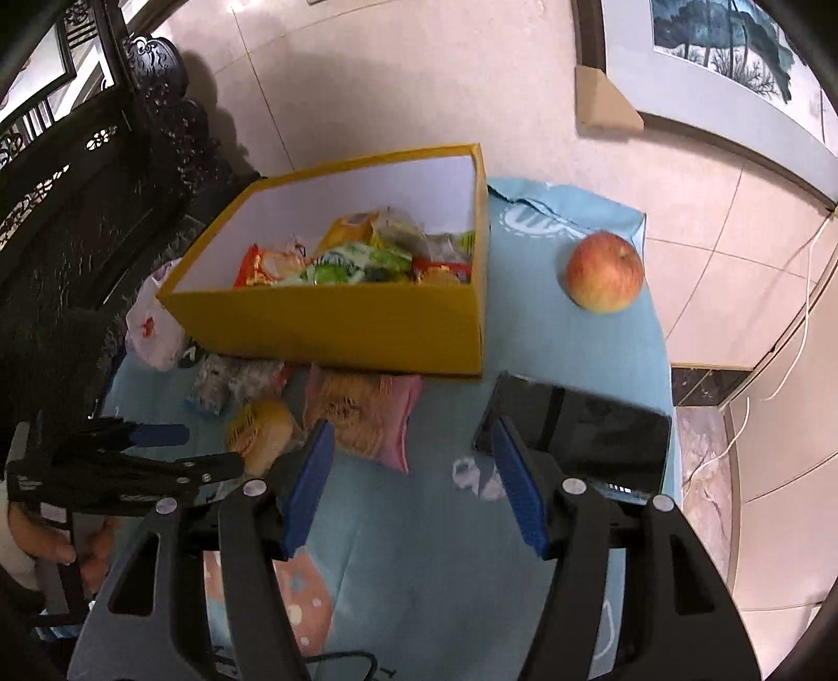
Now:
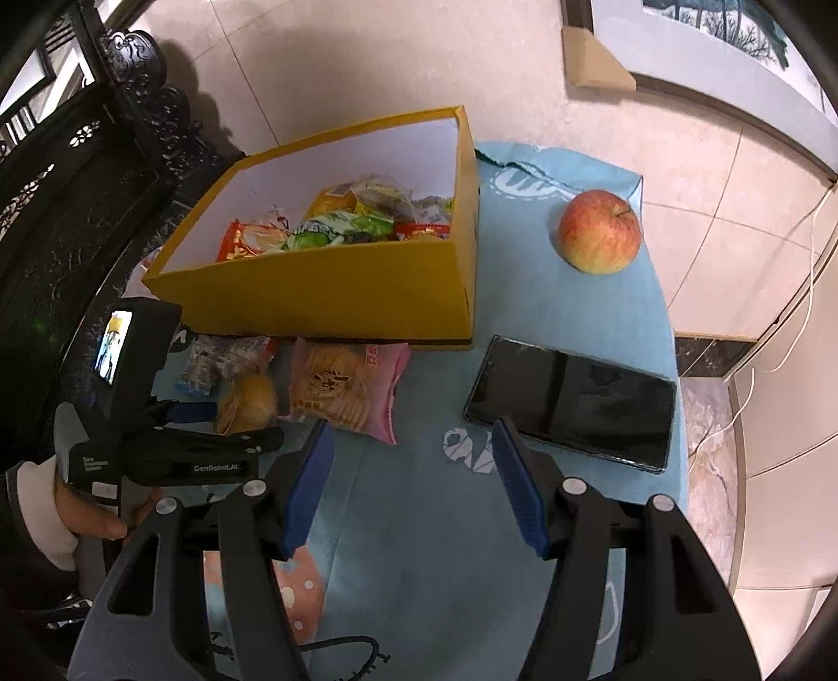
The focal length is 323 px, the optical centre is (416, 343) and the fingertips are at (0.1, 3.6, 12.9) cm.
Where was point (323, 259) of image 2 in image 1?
[346, 293]
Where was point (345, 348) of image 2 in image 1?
[360, 377]
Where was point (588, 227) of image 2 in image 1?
[595, 269]
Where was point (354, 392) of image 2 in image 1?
[368, 421]
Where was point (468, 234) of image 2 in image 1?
[481, 274]
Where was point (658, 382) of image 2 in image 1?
[654, 416]
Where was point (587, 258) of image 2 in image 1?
[592, 298]
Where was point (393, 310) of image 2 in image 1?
[409, 344]
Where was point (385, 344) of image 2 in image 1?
[398, 375]
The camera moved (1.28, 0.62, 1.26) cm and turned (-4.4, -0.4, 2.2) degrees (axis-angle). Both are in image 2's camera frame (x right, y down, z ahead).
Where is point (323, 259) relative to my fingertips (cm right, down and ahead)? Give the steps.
Same point in image 1: (346, 293)
Lens distortion: too large to triangulate
Estimated depth ~ 18.7 cm
Right of the camera ~ -5.6 cm
Down from the camera ~ -5.1 cm
From the fingertips = (right, down, depth) - fingertips = (-5.6, -5.1, 18.7) - (0.1, 3.6, 12.9) = (-5.7, -8.7, 5.8) cm
Between the fingers? no
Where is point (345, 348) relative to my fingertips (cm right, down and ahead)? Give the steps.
Same point in image 1: (360, 377)
Lens distortion: too large to triangulate
Estimated depth ~ 26.0 cm
Right of the camera = (x - centre x) * depth / focal length = (345 - 416) * 26.0 / 323 = -5.7 cm
Down from the camera = (y - centre y) * depth / focal length = (348 - 343) * 26.0 / 323 = 0.4 cm
From the fingertips = (right, down, depth) - fingertips = (-5.7, 0.4, 26.0) - (0.1, 3.6, 12.9) = (-5.8, -3.2, 13.1) cm
Between the fingers? no
